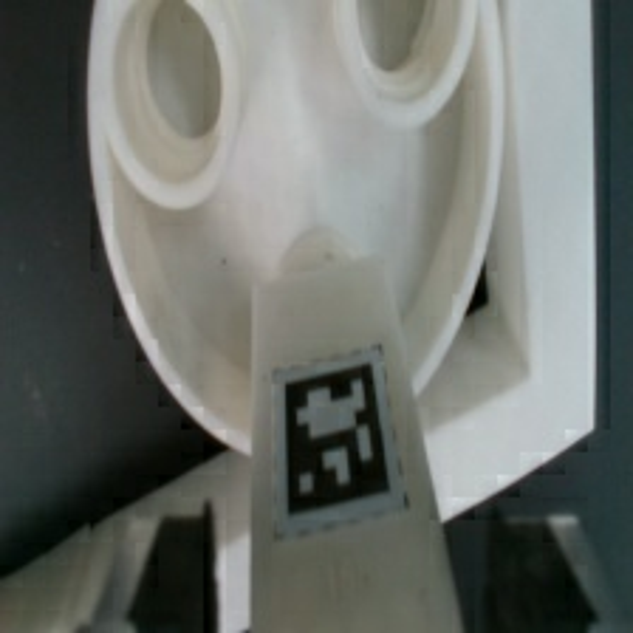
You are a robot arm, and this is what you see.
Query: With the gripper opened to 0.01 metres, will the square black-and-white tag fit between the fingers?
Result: no
